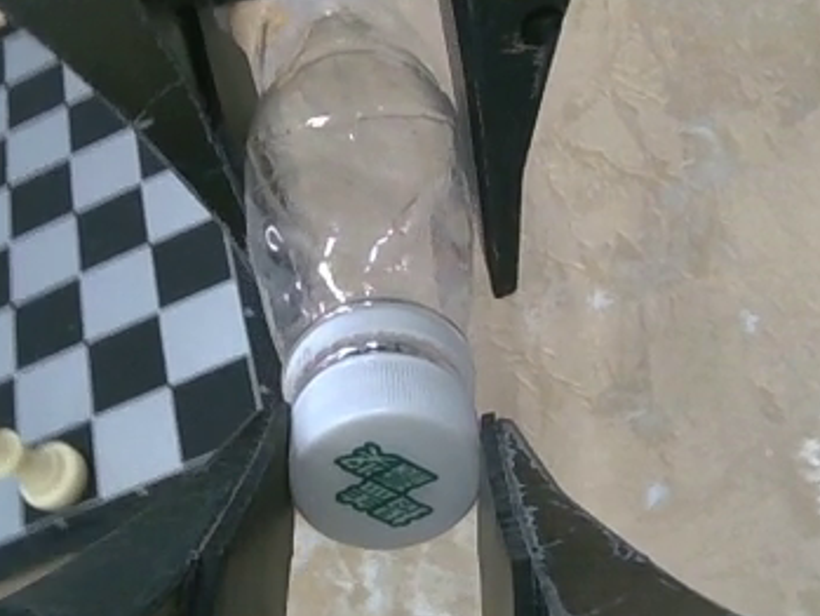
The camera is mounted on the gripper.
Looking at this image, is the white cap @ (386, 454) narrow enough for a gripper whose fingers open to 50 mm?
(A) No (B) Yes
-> (B) Yes
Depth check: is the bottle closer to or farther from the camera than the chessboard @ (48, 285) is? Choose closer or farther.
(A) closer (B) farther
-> (A) closer
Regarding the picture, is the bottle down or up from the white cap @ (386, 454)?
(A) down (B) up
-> (B) up
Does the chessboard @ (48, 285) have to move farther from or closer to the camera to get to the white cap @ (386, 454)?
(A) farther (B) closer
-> (B) closer
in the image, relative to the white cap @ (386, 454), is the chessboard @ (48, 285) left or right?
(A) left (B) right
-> (A) left
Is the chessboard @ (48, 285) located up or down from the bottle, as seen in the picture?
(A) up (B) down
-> (B) down
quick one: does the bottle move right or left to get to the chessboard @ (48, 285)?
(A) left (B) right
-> (A) left
